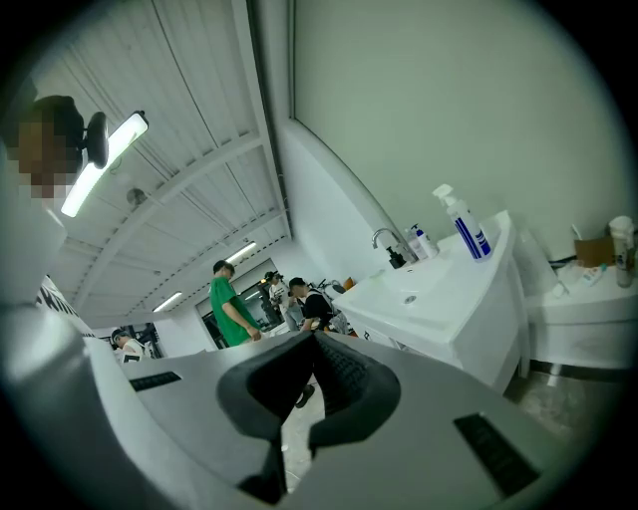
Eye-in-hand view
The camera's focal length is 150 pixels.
### Distance of the spot at (254, 212) from the lens (cm)? Round it. Return JSON.
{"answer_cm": 294}

### How far does the camera sit from the spot at (256, 303) (cm)? Round it. Return JSON.
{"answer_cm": 443}

### Compare the depth of the spot at (359, 247) and the spot at (439, 160); which is closer to the camera? Return JSON.
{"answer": "spot at (439, 160)"}

